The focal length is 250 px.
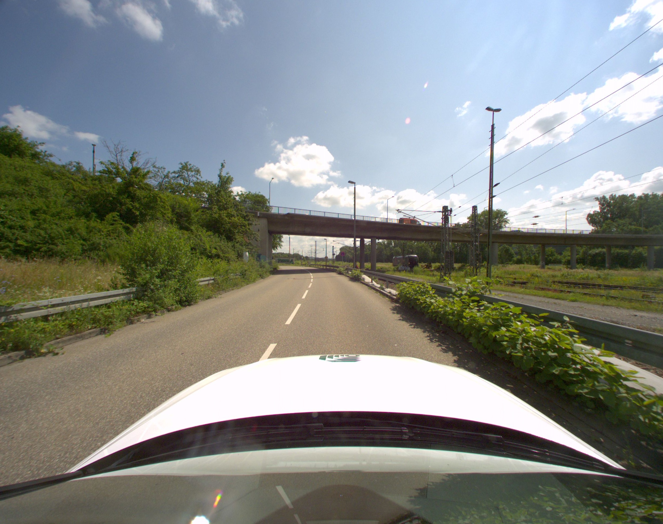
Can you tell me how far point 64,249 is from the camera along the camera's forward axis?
490 inches

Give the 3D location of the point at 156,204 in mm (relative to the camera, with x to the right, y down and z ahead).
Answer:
(-14337, -4433, 19799)

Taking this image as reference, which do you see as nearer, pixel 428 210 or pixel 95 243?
pixel 95 243

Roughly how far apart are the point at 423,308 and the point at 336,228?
35.8 m

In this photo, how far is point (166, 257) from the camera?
27.8ft

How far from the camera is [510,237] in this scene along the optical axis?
5630 centimetres

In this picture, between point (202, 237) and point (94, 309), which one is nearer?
point (94, 309)

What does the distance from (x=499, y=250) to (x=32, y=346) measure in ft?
220

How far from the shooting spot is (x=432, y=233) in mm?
50381

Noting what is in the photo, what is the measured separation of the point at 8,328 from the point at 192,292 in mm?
4940

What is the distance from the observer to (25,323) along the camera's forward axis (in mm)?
4629

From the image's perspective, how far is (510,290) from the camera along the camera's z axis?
14437 mm

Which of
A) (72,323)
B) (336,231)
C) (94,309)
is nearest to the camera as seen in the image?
(72,323)

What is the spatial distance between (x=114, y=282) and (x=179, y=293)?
1998 mm

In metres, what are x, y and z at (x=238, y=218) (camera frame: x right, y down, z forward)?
(-10.03, -4.19, 25.36)

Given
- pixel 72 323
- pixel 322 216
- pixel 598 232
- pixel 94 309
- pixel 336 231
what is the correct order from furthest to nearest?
pixel 598 232, pixel 336 231, pixel 322 216, pixel 94 309, pixel 72 323

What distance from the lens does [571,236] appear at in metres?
58.2

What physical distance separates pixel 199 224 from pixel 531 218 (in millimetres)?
30853

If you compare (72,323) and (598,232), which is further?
(598,232)

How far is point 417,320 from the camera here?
6225 mm

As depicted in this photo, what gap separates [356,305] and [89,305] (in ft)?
22.9

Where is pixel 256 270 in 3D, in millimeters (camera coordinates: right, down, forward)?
(-6983, 833, 21828)

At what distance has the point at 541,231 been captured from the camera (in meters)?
57.6
